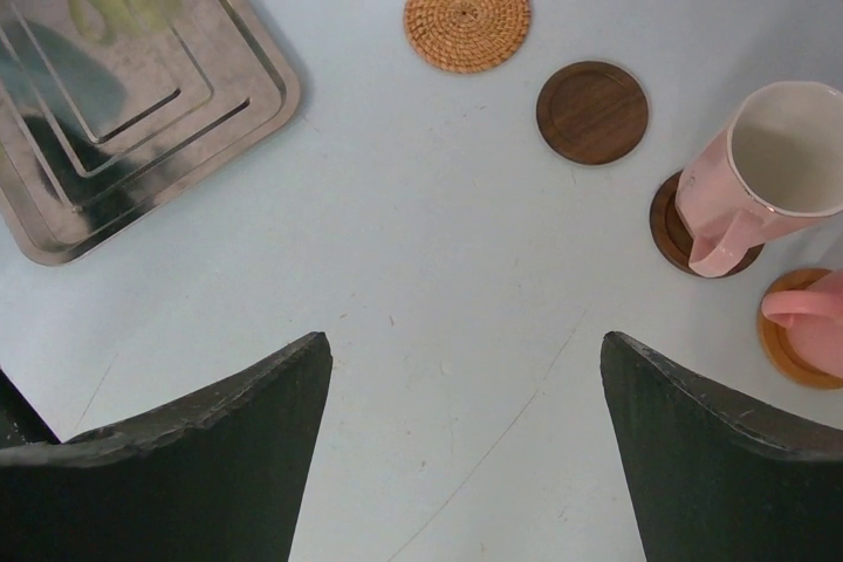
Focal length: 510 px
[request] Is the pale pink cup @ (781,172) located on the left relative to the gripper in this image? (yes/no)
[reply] no
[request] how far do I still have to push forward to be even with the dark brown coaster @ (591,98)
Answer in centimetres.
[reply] approx. 29.4 centimetres
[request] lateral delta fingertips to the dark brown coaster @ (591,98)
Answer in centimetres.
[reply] right by 10.2 centimetres
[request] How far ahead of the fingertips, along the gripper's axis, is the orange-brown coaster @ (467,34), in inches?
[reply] approx. 13.8 inches
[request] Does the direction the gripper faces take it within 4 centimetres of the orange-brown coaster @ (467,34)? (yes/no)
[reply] no
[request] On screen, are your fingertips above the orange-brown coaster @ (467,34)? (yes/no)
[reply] no
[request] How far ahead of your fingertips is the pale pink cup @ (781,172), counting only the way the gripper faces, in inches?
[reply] approx. 7.2 inches
